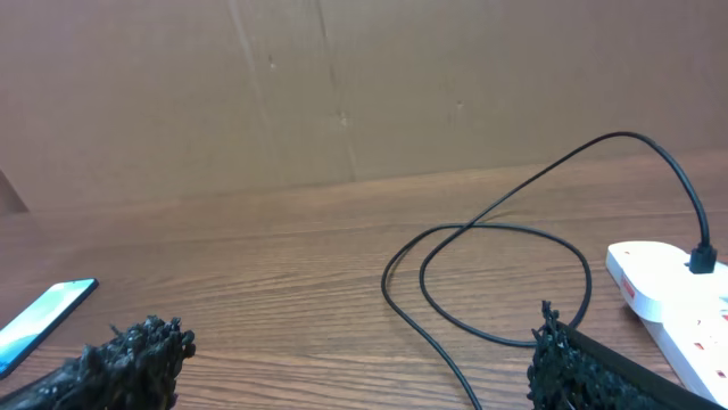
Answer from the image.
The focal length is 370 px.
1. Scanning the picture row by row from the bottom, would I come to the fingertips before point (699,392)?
No.
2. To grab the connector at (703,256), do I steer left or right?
Right.
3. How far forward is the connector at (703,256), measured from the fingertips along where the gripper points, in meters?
0.162 m.
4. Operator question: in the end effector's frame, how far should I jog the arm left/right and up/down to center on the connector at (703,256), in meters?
0.255 m right, 0.078 m down.
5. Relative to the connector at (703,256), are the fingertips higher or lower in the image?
Lower.
